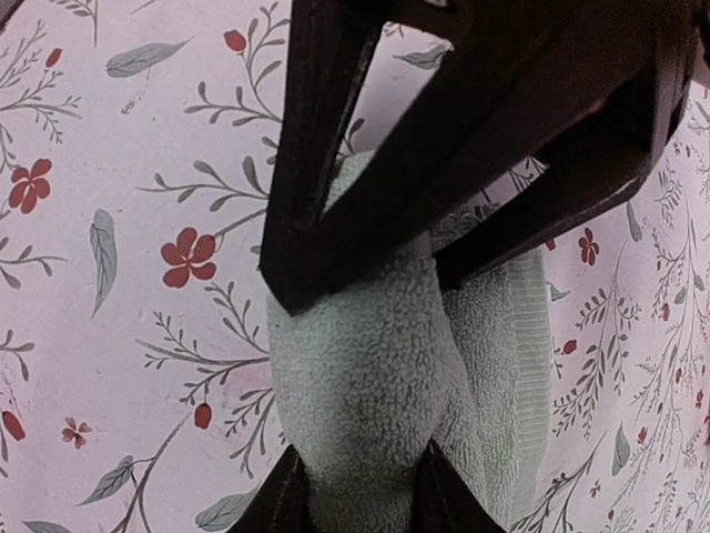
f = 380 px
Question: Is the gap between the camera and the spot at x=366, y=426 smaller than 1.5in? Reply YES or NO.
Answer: NO

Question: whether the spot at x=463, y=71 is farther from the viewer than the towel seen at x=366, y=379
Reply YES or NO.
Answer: NO

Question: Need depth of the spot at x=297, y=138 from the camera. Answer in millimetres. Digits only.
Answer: 68

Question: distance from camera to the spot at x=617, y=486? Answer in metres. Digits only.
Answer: 0.160

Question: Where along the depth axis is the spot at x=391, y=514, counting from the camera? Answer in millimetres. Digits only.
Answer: 74

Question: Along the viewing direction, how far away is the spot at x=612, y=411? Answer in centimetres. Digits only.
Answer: 15.8

